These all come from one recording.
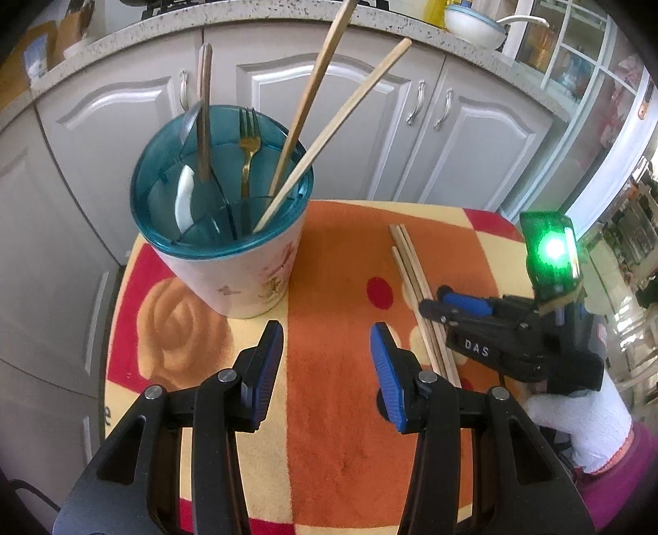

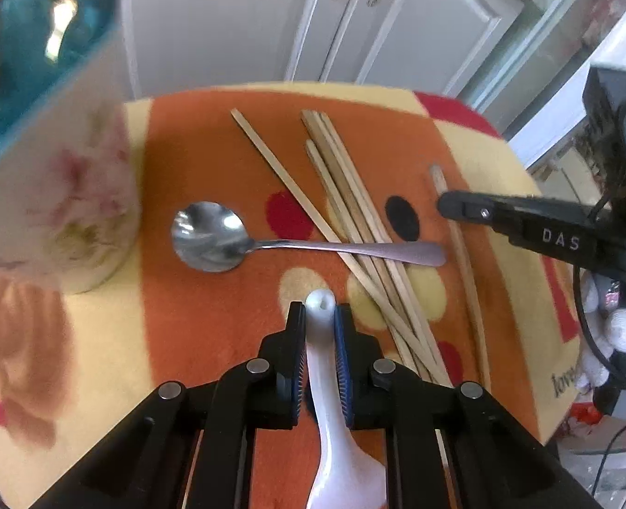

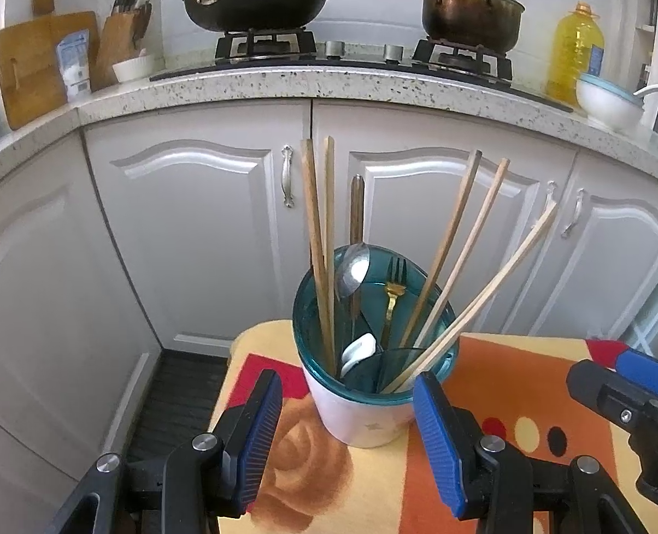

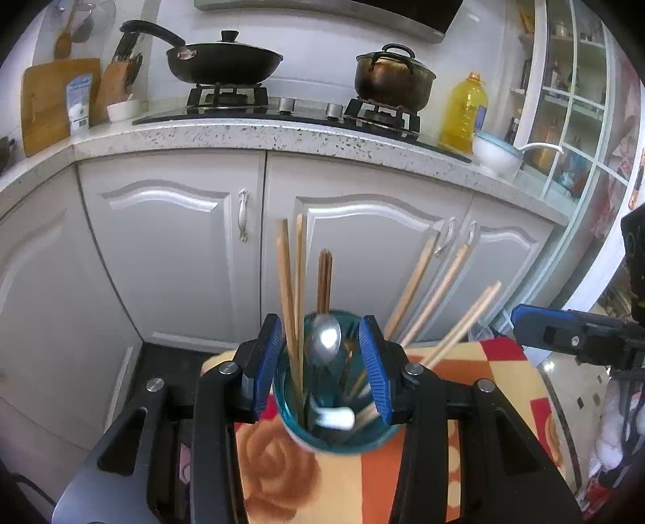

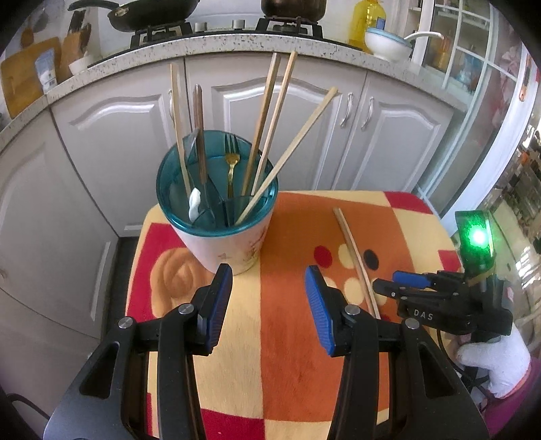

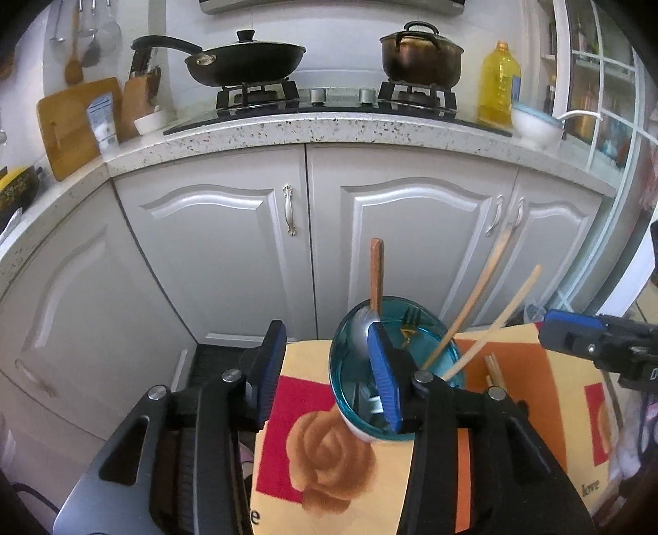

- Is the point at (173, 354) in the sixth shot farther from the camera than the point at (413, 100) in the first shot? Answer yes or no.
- yes
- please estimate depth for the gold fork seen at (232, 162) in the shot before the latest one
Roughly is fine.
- 236 mm
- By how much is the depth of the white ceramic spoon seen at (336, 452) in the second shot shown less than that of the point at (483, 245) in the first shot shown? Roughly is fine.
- 198 mm
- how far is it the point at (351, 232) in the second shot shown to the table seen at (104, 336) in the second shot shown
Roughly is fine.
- 155 mm
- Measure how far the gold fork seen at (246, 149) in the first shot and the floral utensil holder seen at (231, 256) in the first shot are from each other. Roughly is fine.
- 103 mm
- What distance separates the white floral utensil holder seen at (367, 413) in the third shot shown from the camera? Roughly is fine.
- 207 mm
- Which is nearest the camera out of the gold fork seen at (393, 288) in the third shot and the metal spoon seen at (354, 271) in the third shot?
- the metal spoon
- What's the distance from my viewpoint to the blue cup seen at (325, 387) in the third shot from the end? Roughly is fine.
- 218 mm
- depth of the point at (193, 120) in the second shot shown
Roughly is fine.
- 180 mm
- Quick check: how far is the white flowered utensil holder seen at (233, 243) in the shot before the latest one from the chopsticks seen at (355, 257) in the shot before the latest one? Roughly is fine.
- 196 mm
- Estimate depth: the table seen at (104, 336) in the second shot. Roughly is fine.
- 117 mm
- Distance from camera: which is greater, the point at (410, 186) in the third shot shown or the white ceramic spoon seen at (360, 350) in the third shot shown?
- the point at (410, 186) in the third shot shown
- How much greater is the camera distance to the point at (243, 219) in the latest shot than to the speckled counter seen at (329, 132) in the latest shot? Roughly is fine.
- 134 mm
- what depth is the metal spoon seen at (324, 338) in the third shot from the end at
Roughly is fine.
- 185 mm
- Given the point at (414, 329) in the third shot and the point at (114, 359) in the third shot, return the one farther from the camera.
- the point at (114, 359) in the third shot
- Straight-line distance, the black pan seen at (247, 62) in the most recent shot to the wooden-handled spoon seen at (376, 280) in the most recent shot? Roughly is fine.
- 555 mm
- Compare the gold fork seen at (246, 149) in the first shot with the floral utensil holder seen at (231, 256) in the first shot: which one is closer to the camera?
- the floral utensil holder
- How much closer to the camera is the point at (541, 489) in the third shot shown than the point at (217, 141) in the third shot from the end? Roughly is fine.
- 284 mm
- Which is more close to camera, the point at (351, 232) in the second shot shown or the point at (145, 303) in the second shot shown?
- the point at (145, 303) in the second shot shown
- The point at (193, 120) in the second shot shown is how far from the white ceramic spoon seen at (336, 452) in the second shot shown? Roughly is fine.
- 227 mm
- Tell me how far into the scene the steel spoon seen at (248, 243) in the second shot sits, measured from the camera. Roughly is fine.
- 153 mm
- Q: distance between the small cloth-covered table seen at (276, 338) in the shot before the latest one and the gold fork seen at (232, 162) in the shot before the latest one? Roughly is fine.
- 214 mm
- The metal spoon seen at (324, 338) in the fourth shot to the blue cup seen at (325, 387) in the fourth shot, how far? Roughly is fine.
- 70 mm
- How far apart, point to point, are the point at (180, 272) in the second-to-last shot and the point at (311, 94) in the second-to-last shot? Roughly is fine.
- 484 mm
